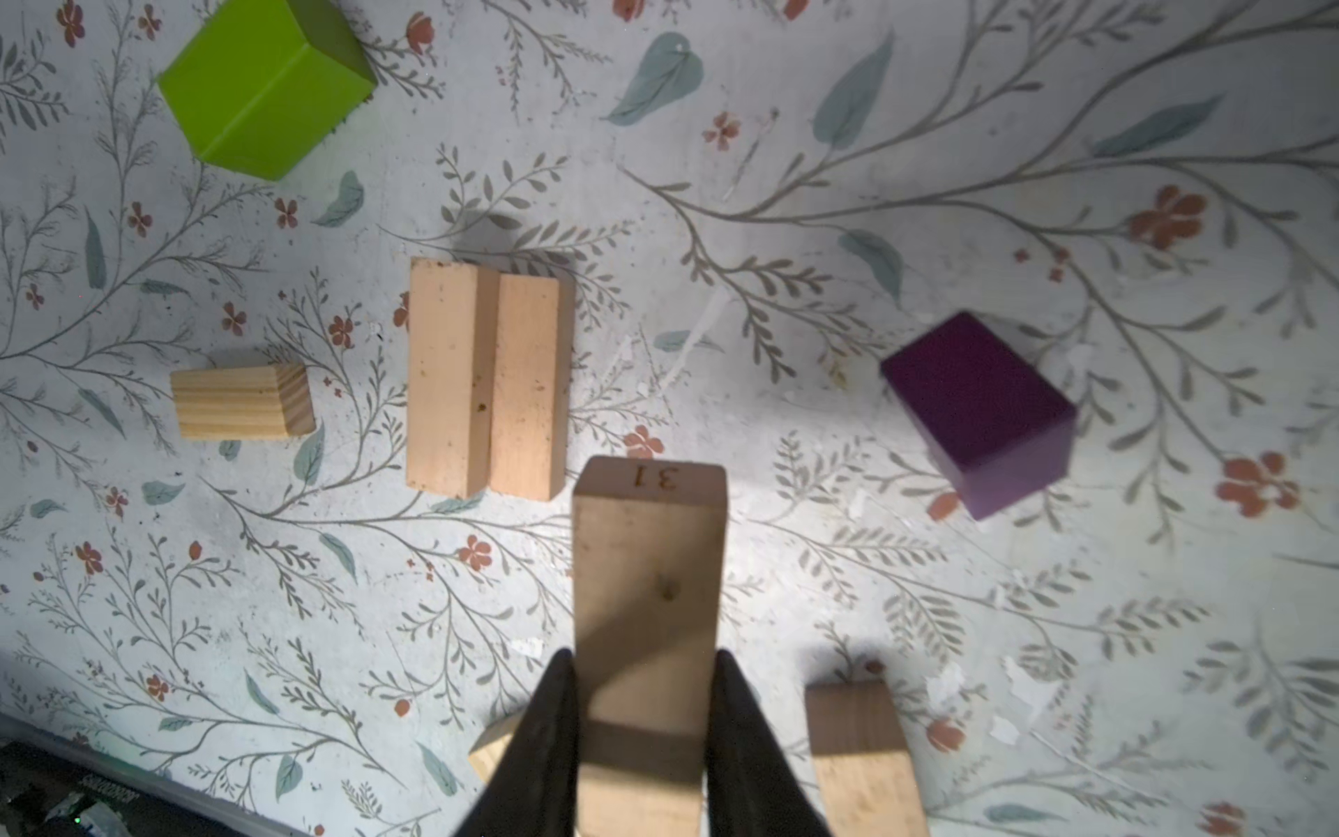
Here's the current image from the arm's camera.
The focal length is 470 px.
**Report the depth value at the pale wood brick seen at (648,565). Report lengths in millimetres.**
75 millimetres

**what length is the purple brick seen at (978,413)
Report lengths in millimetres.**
55 millimetres

